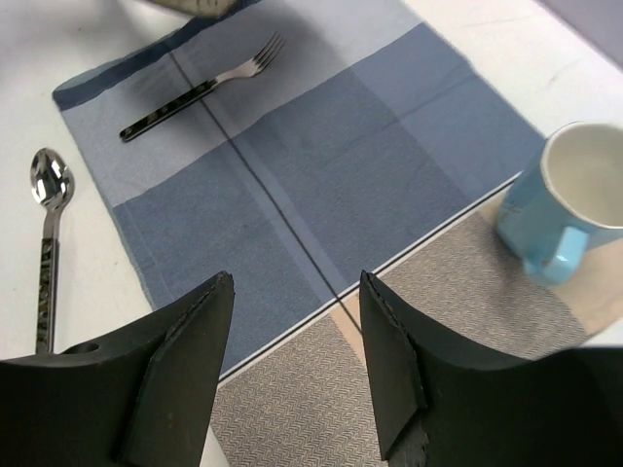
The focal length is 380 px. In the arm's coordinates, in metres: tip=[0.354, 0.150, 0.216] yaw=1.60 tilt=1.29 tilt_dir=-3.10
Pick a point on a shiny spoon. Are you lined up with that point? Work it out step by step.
Shiny spoon: at (53, 182)
Where the gripper would land if it went straight down: (313, 346)
Gap right in the picture ≈ -0.270 m
Gap up in the picture ≈ 0.162 m
Picture right, in the arm's axes = (cos(yaw), sin(yaw)) = (cos(1.60), sin(1.60)) = (-0.029, 1.000)
Picture up, in the arm's axes = (-sin(yaw), cos(yaw)) = (-1.000, -0.029)
Move = gap right × picture right + gap up × picture up = -0.270 × (-0.029, 1.000) + 0.162 × (-1.000, -0.029) = (-0.154, -0.275) m
Target = tip + move = (0.354, 0.150) + (-0.154, -0.275) = (0.200, -0.125) m
Distance to move = √((-0.154)² + (-0.275)²) = 0.315 m
Lined up (within 0.02 m)? 0.315 ≥ 0.02, so no
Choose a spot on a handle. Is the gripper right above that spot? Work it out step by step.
Handle: at (189, 97)
Where the gripper would land if it went straight down: (313, 346)
Gap right in the picture ≈ -0.140 m
Gap up in the picture ≈ 0.270 m
Picture right, in the arm's axes = (cos(yaw), sin(yaw)) = (cos(1.60), sin(1.60)) = (-0.029, 1.000)
Picture up, in the arm's axes = (-sin(yaw), cos(yaw)) = (-1.000, -0.029)
Move = gap right × picture right + gap up × picture up = -0.140 × (-0.029, 1.000) + 0.270 × (-1.000, -0.029) = (-0.266, -0.148) m
Target = tip + move = (0.354, 0.150) + (-0.266, -0.148) = (0.088, 0.002) m
Distance to move = √((-0.266)² + (-0.148)²) = 0.304 m
Lined up (within 0.02 m)? 0.304 ≥ 0.02, so no
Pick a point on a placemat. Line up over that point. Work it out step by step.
Placemat: at (371, 133)
Where the gripper would land if it went straight down: (313, 346)
Gap right in the picture ≈ 0.060 m
Gap up in the picture ≈ 0.213 m
Picture right, in the arm's axes = (cos(yaw), sin(yaw)) = (cos(1.60), sin(1.60)) = (-0.029, 1.000)
Picture up, in the arm's axes = (-sin(yaw), cos(yaw)) = (-1.000, -0.029)
Move = gap right × picture right + gap up × picture up = 0.060 × (-0.029, 1.000) + 0.213 × (-1.000, -0.029) = (-0.215, 0.054) m
Target = tip + move = (0.354, 0.150) + (-0.215, 0.054) = (0.139, 0.204) m
Distance to move = √((-0.215)² + 0.054²) = 0.222 m
Already lined up (within 0.02 m)? 0.222 ≥ 0.02, so no
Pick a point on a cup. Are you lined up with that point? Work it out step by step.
Cup: at (561, 209)
Where the gripper would land if it went straight down: (313, 346)
Gap right in the picture ≈ 0.168 m
Gap up in the picture ≈ 0.073 m
Picture right, in the arm's axes = (cos(yaw), sin(yaw)) = (cos(1.60), sin(1.60)) = (-0.029, 1.000)
Picture up, in the arm's axes = (-sin(yaw), cos(yaw)) = (-1.000, -0.029)
Move = gap right × picture right + gap up × picture up = 0.168 × (-0.029, 1.000) + 0.073 × (-1.000, -0.029) = (-0.078, 0.166) m
Target = tip + move = (0.354, 0.150) + (-0.078, 0.166) = (0.276, 0.316) m
Distance to move = √((-0.078)² + 0.166²) = 0.183 m
Lined up (within 0.02 m)? 0.183 ≥ 0.02, so no
